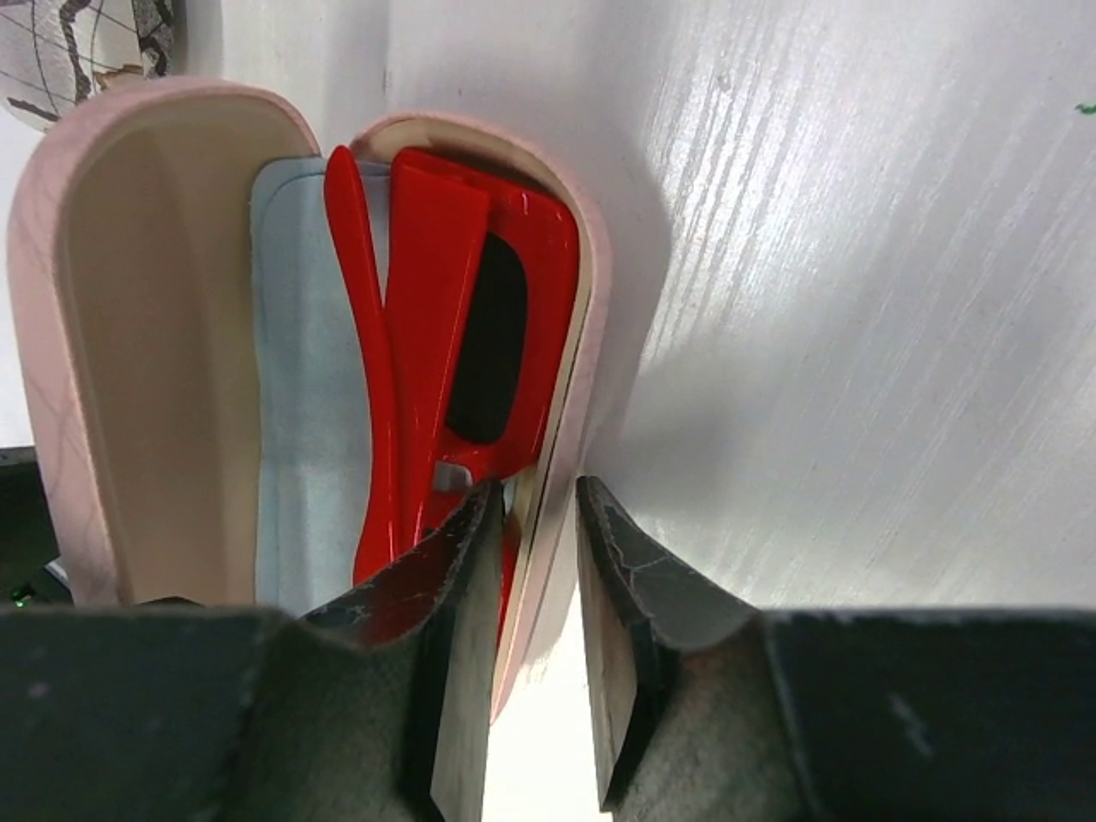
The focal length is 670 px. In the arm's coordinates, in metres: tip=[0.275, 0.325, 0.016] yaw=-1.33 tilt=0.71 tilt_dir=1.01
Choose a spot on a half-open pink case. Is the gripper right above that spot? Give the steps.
Half-open pink case: at (127, 238)
Where the gripper would land: (539, 488)
Gap right in the picture ≈ -0.035 m
Gap up in the picture ≈ 0.059 m
Picture right, in the arm's axes = (cos(yaw), sin(yaw)) = (cos(-1.33), sin(-1.33)) = (0.238, -0.971)
Picture up, in the arm's axes = (-sin(yaw), cos(yaw)) = (0.971, 0.238)
Move = gap right · picture right + gap up · picture up = -0.035 · (0.238, -0.971) + 0.059 · (0.971, 0.238) = (0.049, 0.048) m
Goal = tip + move = (0.275, 0.325) + (0.049, 0.048) = (0.324, 0.373) m
Length of the move = √(0.049² + 0.048²) = 0.069 m
Lined up (within 0.02 m)? 0.069 ≥ 0.02, so no
